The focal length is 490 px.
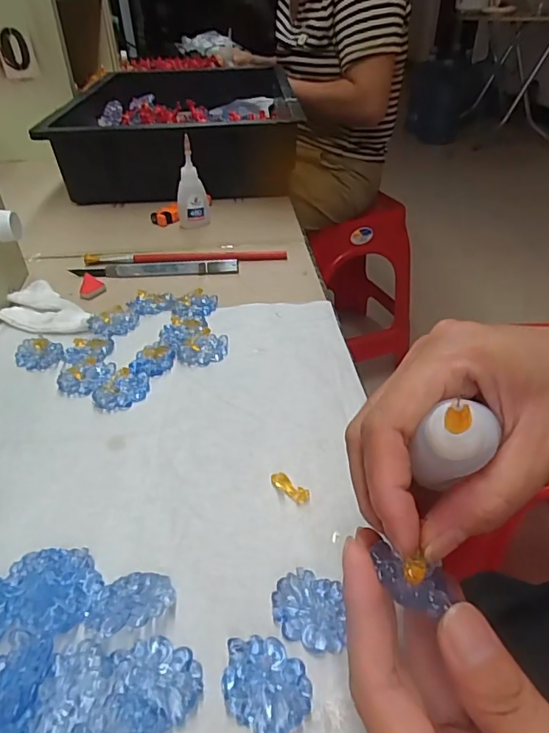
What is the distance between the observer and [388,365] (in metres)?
1.39

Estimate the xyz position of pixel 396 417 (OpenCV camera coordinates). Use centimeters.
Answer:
(3.9, 1.6, 15.8)

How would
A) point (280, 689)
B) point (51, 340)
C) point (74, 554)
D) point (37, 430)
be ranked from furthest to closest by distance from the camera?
point (51, 340) → point (37, 430) → point (74, 554) → point (280, 689)

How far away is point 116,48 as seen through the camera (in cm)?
109.7

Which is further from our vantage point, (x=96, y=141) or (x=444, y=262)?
(x=444, y=262)

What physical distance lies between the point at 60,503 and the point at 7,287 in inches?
9.37

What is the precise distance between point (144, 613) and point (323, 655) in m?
0.08

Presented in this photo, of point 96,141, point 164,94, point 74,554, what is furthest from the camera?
point 164,94

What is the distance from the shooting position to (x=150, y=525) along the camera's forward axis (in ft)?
0.83

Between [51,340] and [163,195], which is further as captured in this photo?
[163,195]

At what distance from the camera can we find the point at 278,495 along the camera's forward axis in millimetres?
265

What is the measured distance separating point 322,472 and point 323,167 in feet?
3.05

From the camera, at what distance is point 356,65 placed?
0.91 metres

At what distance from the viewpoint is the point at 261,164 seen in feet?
1.91

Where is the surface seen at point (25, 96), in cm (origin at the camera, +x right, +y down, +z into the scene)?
(-35.3, -38.4, 69.5)

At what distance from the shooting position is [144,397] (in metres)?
0.33

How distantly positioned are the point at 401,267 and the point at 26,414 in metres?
1.10

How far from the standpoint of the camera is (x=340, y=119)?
3.267ft

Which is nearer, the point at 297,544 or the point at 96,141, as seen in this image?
the point at 297,544

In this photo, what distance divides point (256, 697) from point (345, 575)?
7.6 cm

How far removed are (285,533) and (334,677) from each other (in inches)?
2.63

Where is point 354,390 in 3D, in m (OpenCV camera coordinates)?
(0.052, 0.016, 0.324)

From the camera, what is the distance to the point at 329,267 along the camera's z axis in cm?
120.4
